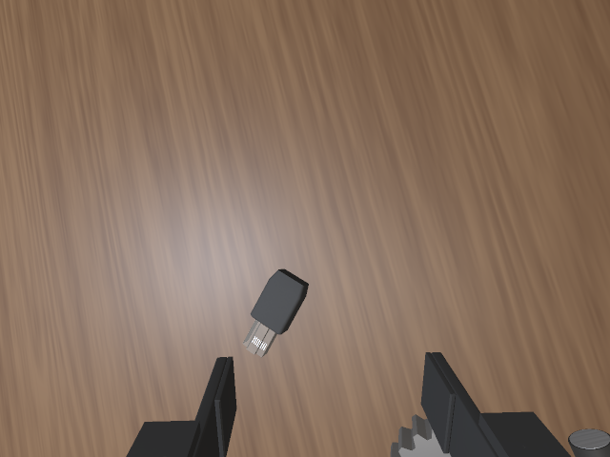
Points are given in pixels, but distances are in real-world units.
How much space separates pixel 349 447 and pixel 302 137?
151 millimetres

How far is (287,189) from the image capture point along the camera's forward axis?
179 millimetres

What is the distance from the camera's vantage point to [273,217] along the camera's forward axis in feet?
0.592

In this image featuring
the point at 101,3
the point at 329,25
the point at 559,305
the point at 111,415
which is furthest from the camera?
the point at 101,3

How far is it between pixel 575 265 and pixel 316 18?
6.53 inches

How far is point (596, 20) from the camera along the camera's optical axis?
14.7 cm

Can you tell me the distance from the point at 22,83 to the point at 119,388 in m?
0.208

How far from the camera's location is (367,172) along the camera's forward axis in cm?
16.9

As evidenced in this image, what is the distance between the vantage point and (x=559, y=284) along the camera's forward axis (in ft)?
0.476

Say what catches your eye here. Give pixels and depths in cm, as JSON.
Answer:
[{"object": "plug", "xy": [274, 310], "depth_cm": 16.4}]

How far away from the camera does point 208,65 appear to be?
196mm

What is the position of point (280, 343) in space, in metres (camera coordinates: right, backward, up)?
(-0.012, -0.175, -0.057)

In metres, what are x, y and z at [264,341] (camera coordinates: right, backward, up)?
(-0.019, -0.168, -0.054)

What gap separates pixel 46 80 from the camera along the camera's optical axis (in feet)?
0.747

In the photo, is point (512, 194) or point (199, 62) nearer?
point (512, 194)

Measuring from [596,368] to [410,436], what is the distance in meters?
0.079

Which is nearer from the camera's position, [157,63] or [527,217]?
[527,217]

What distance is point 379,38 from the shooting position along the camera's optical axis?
0.562 feet
